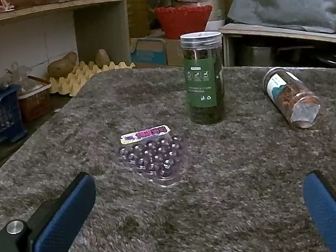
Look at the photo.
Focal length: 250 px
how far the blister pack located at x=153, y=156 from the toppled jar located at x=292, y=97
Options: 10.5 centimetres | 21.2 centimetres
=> 21.2 centimetres
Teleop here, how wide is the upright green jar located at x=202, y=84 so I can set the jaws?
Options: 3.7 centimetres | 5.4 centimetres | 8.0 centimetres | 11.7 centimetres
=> 5.4 centimetres
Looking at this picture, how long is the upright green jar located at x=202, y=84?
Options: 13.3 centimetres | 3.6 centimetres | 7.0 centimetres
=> 13.3 centimetres
